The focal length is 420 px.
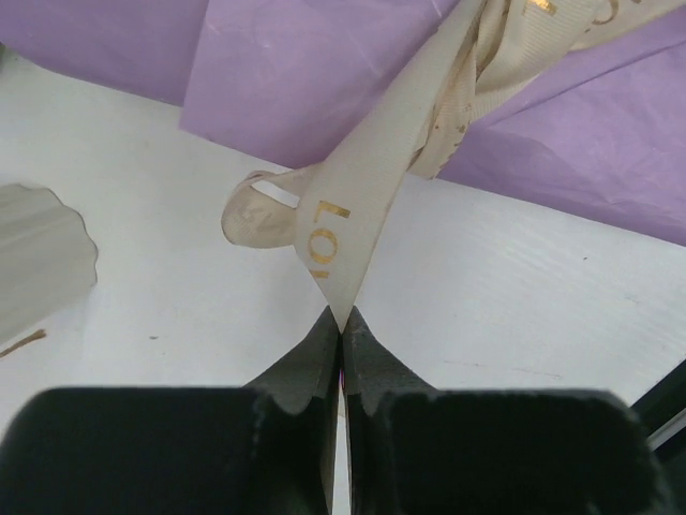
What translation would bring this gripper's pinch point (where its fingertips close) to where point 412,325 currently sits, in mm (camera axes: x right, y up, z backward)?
(39, -17, -88)

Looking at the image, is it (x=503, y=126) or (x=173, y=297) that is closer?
(x=503, y=126)

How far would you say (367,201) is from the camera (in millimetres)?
113

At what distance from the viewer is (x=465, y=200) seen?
20.1 cm

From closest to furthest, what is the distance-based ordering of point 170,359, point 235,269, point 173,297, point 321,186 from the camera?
point 321,186 < point 235,269 < point 173,297 < point 170,359

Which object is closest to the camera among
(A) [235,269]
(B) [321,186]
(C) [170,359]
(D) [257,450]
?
(D) [257,450]

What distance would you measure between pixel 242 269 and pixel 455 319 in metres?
0.124

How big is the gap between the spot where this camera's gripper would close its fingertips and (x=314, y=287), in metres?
0.093

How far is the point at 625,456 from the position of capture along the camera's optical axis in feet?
0.100

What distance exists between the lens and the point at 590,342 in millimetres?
218

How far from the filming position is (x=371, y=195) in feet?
0.368

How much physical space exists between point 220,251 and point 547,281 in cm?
17.9

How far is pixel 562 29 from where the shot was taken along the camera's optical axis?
11.8cm

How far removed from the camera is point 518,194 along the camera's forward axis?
16.0cm

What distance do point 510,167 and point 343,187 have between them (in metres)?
0.070

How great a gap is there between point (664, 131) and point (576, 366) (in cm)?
13.0

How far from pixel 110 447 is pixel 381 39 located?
130 millimetres

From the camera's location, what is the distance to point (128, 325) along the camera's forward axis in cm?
29.0

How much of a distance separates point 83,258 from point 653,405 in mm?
342

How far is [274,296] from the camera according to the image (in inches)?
9.84

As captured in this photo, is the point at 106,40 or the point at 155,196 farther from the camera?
the point at 155,196

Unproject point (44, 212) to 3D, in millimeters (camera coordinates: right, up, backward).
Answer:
(-180, 30, -247)

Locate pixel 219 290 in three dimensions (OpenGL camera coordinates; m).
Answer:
(-0.078, -0.016, -0.258)

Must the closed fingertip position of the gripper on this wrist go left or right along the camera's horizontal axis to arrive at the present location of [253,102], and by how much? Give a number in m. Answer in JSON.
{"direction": "left", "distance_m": 0.028}

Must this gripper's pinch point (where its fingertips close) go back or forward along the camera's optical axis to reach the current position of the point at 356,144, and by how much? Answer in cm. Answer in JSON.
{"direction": "back", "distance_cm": 3.4}

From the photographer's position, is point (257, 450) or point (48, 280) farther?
point (48, 280)

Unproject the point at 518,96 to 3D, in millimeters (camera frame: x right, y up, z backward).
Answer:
(56, 54, -135)
